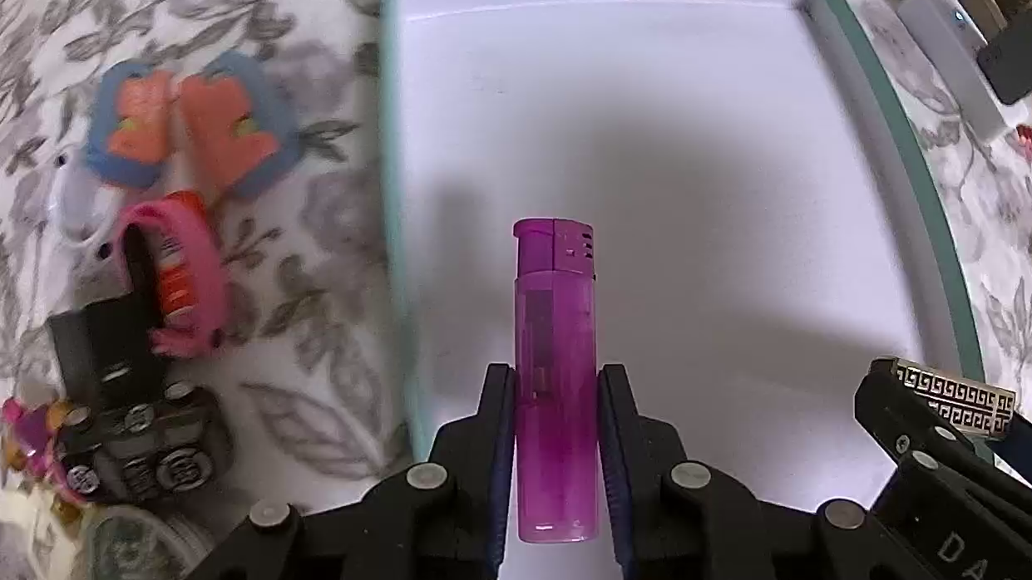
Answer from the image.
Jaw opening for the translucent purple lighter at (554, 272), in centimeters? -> Something like 1.8 cm.
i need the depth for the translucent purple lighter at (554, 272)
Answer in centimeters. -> Its depth is about 12.3 cm.
